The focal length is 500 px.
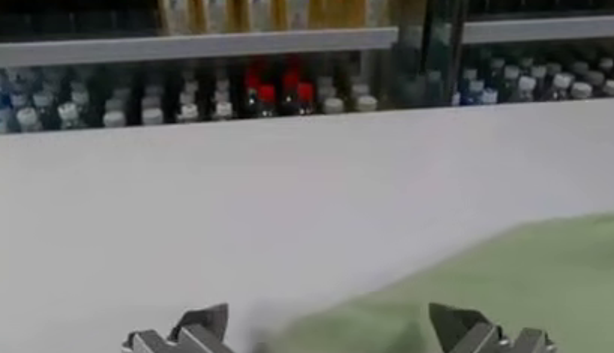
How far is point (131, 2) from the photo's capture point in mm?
864

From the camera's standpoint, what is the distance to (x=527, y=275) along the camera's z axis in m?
0.268

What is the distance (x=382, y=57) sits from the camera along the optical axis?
1.006 metres

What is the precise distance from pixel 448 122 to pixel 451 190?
0.347 feet

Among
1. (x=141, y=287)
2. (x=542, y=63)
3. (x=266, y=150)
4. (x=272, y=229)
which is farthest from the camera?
(x=542, y=63)

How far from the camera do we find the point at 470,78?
1128 mm

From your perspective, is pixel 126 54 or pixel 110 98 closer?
pixel 126 54

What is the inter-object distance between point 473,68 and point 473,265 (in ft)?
3.289

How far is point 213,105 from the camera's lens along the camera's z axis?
1009mm

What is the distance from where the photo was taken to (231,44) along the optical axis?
2.934 feet

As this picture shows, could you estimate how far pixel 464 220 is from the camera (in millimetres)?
311

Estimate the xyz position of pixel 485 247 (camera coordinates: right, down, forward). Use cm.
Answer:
(10.5, 4.1, 28.9)

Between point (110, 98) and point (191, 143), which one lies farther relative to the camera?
point (110, 98)

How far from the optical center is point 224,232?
0.983ft

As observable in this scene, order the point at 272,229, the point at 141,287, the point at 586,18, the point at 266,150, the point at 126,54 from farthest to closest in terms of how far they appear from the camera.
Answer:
the point at 586,18 → the point at 126,54 → the point at 266,150 → the point at 272,229 → the point at 141,287

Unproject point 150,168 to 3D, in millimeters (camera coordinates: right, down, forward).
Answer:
(-114, -5, 360)

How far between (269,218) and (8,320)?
150 millimetres

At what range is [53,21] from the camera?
85.9 cm

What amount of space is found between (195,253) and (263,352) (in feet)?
0.258

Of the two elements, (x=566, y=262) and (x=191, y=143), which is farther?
(x=191, y=143)

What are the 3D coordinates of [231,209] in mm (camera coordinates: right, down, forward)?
(-48, 22, 319)

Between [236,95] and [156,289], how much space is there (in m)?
0.832

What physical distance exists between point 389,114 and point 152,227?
0.758 ft
